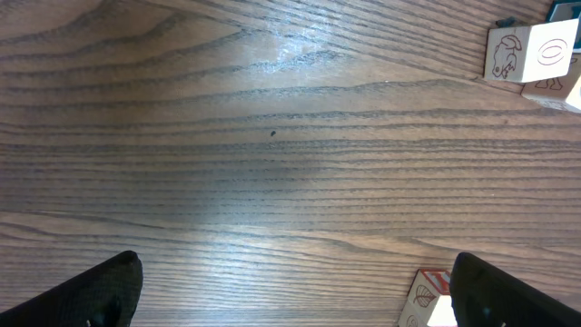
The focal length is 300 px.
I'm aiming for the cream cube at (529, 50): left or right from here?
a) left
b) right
b) right
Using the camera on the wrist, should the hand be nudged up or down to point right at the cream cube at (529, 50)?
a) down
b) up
b) up
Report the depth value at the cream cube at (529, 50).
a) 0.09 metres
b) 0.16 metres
b) 0.16 metres
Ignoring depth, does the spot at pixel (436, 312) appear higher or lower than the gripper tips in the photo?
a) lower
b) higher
a) lower
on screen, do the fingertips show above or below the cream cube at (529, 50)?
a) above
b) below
b) below
